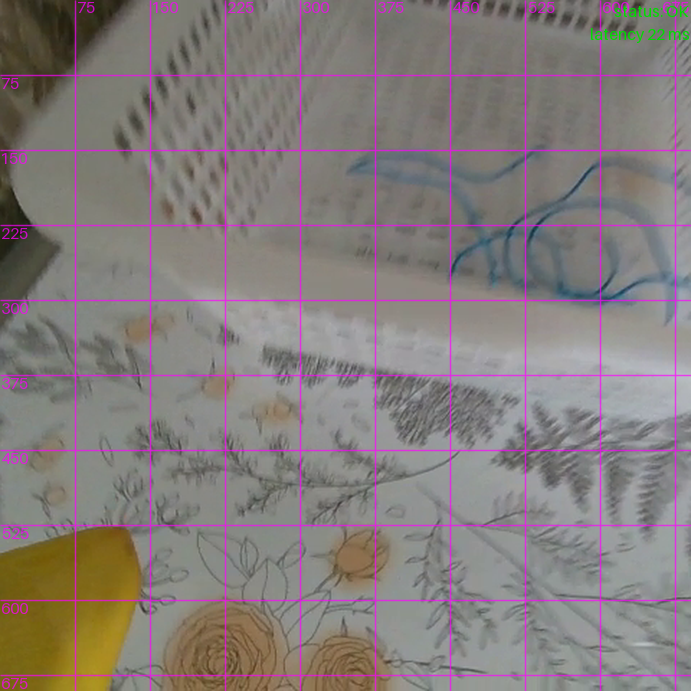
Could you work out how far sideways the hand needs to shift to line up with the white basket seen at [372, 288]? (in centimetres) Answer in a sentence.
Laterally, the white basket seen at [372, 288] lies away from the gripper tips by 1 centimeter left.
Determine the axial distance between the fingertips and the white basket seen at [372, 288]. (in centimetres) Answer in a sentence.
The approach depth from the fingertips to the white basket seen at [372, 288] is about 6 centimeters.
